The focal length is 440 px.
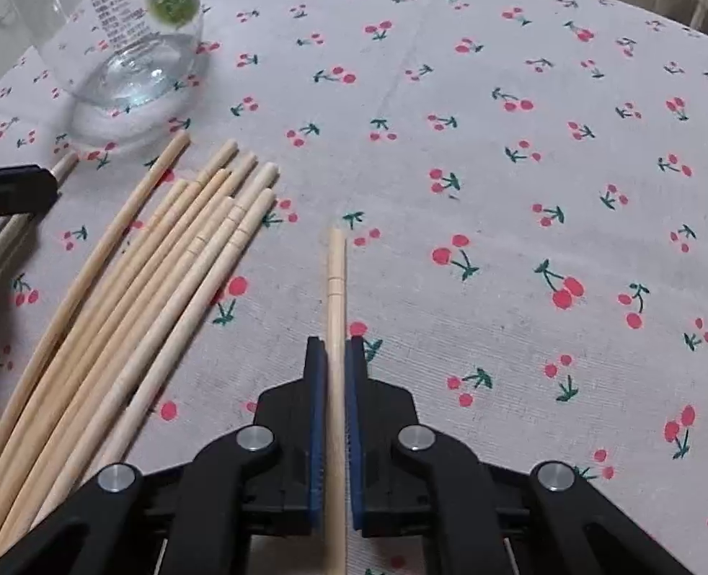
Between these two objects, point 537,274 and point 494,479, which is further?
point 537,274

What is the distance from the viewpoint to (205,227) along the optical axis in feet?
0.49

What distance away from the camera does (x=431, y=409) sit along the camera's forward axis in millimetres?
123

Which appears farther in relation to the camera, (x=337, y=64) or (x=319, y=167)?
(x=337, y=64)

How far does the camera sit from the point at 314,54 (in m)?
0.19

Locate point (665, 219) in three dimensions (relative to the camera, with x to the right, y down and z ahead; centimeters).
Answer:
(12.2, -2.3, 14.1)

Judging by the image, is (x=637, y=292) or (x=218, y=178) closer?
(x=637, y=292)

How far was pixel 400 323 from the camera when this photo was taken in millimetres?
134

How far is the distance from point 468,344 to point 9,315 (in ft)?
0.57

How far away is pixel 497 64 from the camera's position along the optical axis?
17.9cm

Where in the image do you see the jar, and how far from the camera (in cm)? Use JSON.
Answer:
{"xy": [110, 0], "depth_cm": 12.6}

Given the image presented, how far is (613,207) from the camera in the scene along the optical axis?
0.14m

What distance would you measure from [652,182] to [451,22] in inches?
4.98

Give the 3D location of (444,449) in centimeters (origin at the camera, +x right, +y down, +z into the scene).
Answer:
(1.7, 3.1, 7.8)

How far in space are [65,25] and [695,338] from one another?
269mm

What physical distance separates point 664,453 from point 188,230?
0.589 ft

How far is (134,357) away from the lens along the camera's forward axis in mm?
131

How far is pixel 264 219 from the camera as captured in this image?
0.15 m
